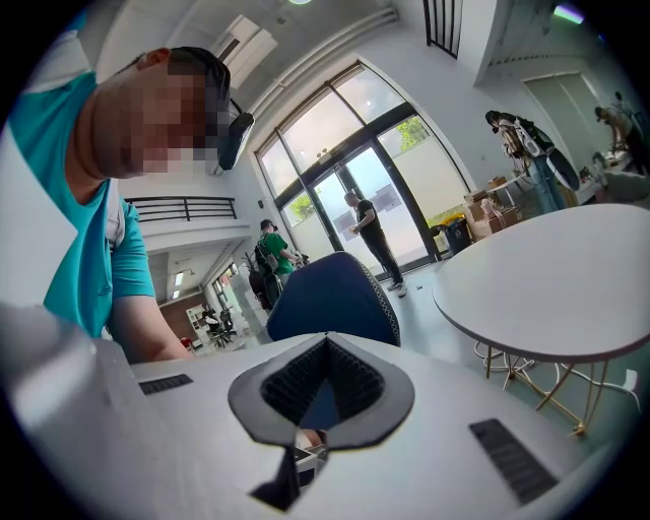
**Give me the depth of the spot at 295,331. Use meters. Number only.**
0.44

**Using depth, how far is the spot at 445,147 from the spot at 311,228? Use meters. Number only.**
2.79

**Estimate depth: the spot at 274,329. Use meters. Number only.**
0.48

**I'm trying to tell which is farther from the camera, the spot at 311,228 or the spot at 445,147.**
spot at 311,228

